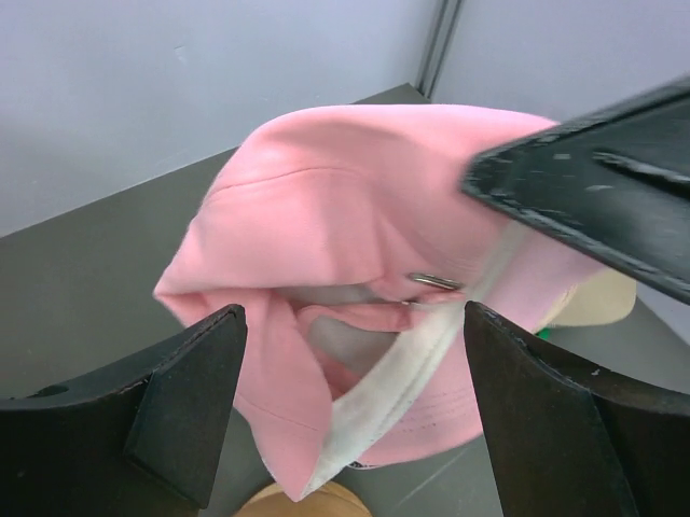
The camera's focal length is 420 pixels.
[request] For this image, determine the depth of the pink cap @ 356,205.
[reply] about 0.154 metres
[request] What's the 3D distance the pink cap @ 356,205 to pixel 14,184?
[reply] about 0.523 metres
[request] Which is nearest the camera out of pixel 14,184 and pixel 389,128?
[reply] pixel 389,128
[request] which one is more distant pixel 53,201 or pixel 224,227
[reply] pixel 53,201
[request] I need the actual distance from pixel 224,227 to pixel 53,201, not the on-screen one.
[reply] about 0.515 metres
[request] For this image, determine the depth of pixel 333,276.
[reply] about 0.160 metres
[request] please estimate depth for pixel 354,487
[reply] about 0.426 metres
